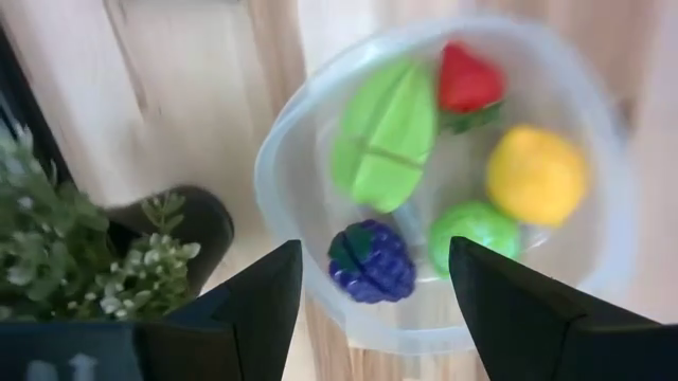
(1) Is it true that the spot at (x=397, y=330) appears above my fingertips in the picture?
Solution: No
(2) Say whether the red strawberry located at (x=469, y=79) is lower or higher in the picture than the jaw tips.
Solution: Higher
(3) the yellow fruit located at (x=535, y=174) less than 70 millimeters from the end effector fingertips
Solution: No
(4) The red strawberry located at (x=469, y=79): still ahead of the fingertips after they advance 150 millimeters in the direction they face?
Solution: No
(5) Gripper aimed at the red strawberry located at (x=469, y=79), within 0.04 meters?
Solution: No
